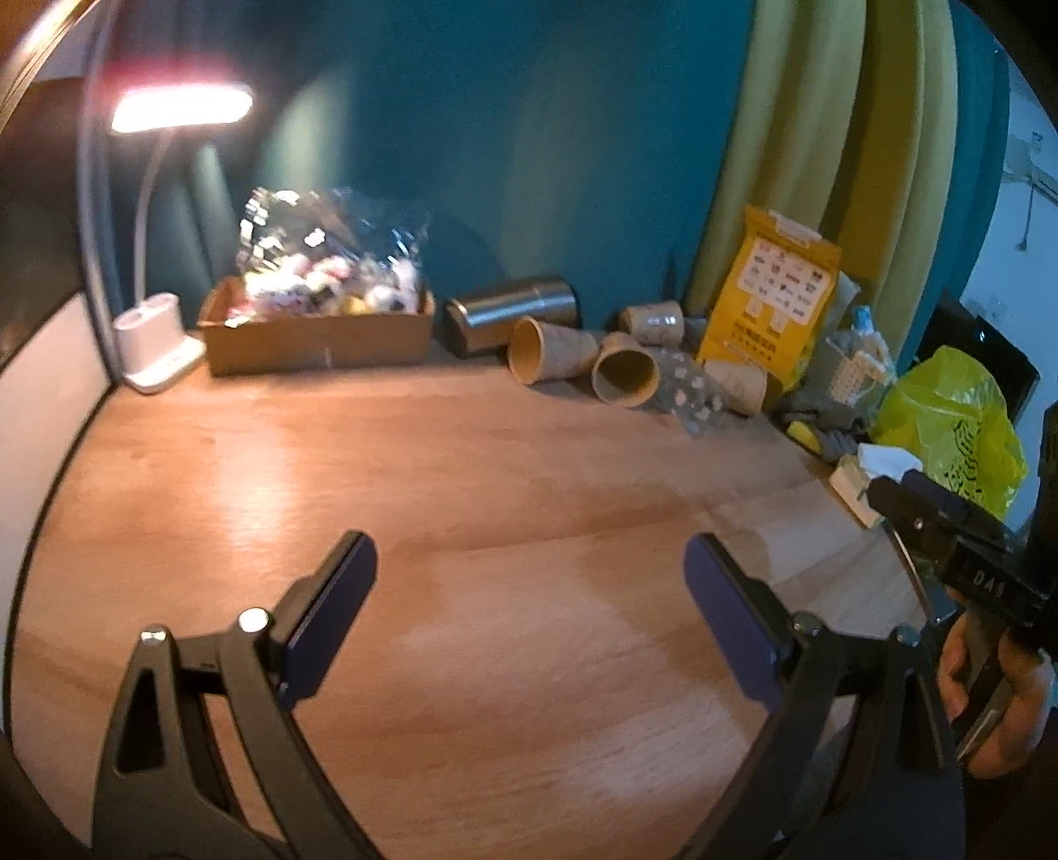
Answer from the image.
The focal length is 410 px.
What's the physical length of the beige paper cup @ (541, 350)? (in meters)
Maybe 0.099 m.

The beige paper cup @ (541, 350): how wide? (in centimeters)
Roughly 6.1 cm.

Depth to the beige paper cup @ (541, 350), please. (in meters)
0.415 m from the camera.

